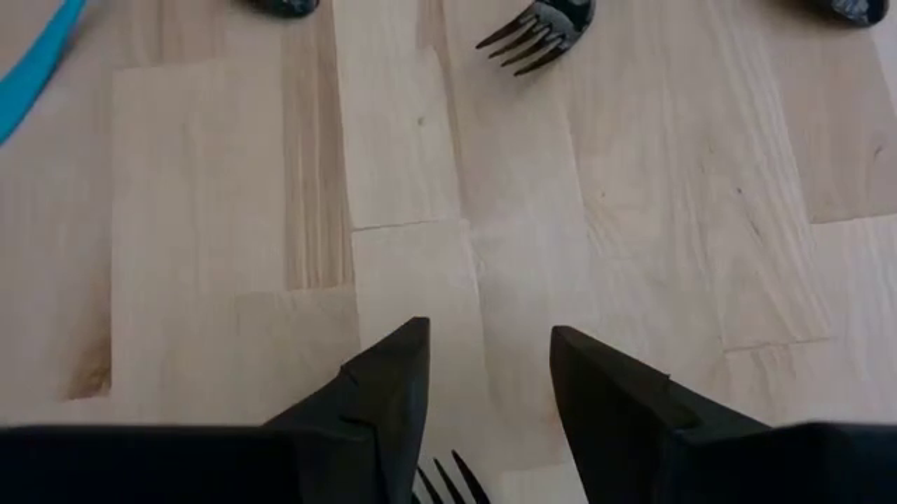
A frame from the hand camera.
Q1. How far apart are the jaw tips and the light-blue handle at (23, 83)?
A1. ~21.6 cm

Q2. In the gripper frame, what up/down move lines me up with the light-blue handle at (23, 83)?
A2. 5.6 cm up

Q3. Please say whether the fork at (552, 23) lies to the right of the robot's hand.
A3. yep

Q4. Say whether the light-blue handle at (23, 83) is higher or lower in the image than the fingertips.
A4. higher

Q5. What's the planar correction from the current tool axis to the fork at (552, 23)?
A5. 3.1 cm right, 7.9 cm up

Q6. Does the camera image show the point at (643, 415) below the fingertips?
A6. yep

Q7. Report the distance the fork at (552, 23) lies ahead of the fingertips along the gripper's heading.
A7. ~11.3 cm

